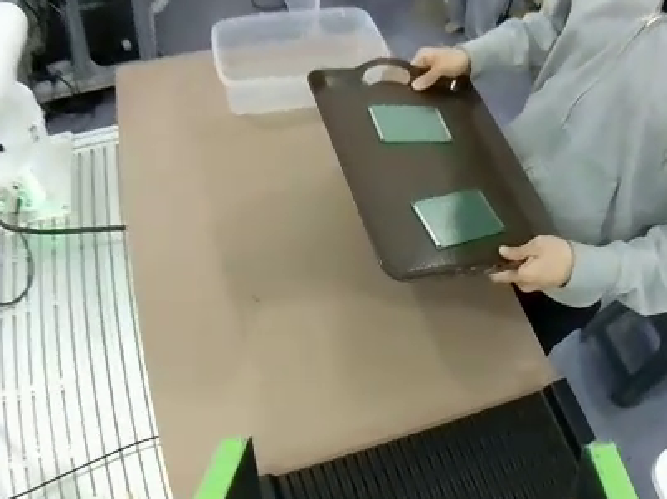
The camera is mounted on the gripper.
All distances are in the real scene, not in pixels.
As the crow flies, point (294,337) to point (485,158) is 0.40 metres.
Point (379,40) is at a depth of 1.15 metres.
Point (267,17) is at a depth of 1.15 metres.
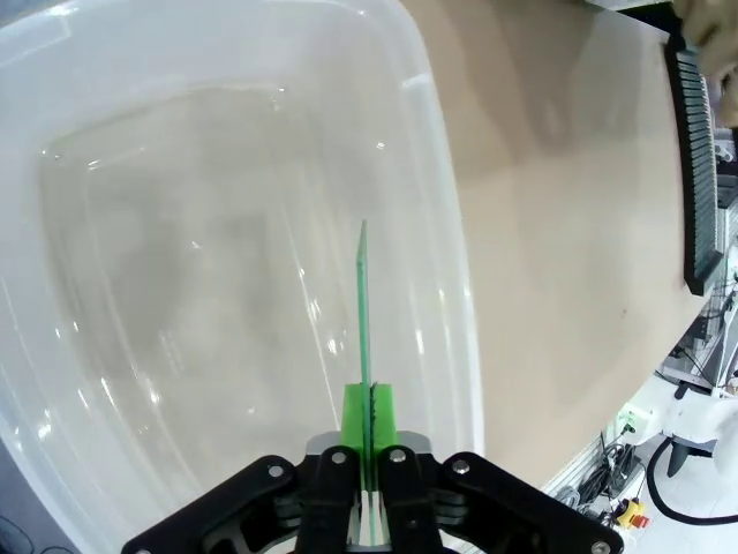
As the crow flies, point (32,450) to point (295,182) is 0.24 metres.
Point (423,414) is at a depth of 0.33 metres.
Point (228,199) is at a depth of 0.23 metres.
